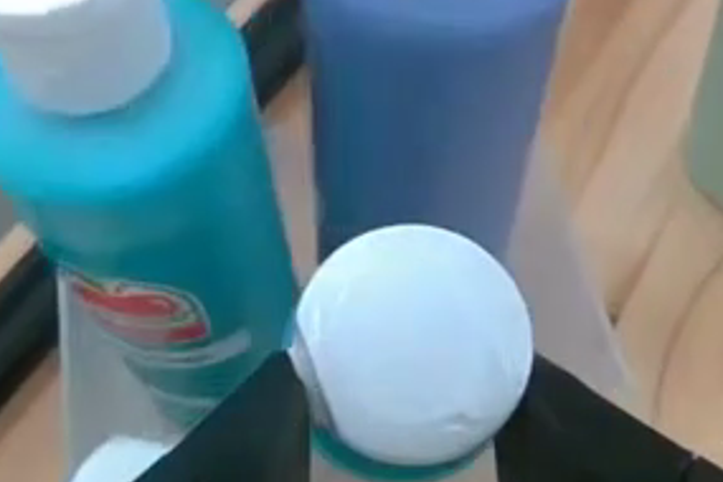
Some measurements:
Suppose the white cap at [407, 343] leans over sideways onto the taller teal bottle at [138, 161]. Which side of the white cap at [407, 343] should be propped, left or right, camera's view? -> Left
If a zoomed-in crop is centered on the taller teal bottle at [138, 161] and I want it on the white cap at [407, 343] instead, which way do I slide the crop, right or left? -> Right
